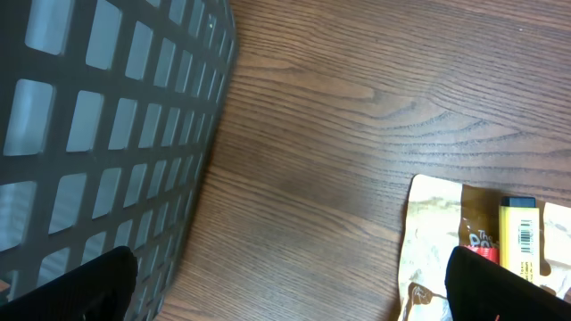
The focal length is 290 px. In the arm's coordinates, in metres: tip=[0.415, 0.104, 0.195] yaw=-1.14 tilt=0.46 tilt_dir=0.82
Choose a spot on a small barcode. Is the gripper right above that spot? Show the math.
Small barcode: pixel (526, 232)
Spot straight below the gripper: (320, 187)
Error right in the picture ≈ 0.164 m
Error up in the picture ≈ -0.024 m
Picture right, in the arm's axes = (cos(yaw), sin(yaw)) = (cos(-1.14), sin(-1.14)) = (0.418, -0.909)
Picture up, in the arm's axes = (-sin(yaw), cos(yaw)) = (0.909, 0.418)
Move = error right * picture right + error up * picture up = 0.164 * (0.418, -0.909) + (-0.024) * (0.909, 0.418) = (0.047, -0.159) m
New position = tip + move = (0.415, 0.104) + (0.047, -0.159) = (0.462, -0.055) m
Length of the move = sqrt(0.047^2 + (-0.159)^2) = 0.166 m
Lined up (within 0.02 m)? 0.166 >= 0.02, so no
